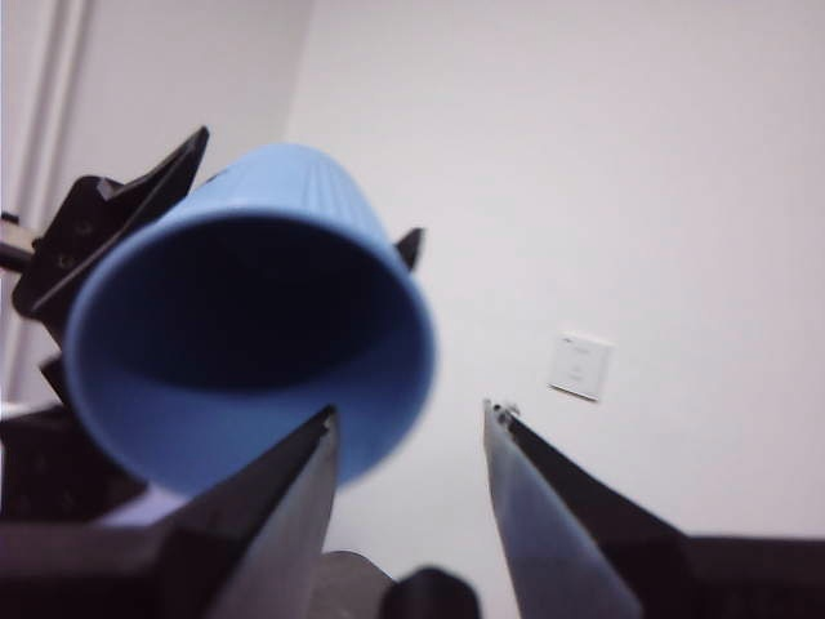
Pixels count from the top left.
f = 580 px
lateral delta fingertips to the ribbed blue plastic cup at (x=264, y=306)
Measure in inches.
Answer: left by 2.1
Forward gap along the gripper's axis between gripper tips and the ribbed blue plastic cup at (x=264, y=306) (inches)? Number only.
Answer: 2.9
